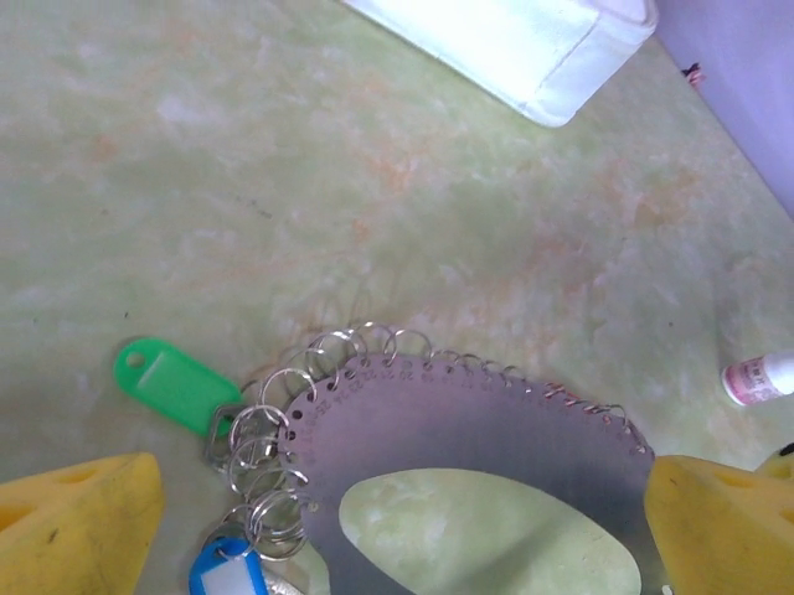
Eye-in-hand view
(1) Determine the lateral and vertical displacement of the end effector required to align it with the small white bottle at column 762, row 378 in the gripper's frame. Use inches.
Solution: 9.4in to the right, then 5.2in down
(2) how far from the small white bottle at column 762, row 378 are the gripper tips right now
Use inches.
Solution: ~13.1in
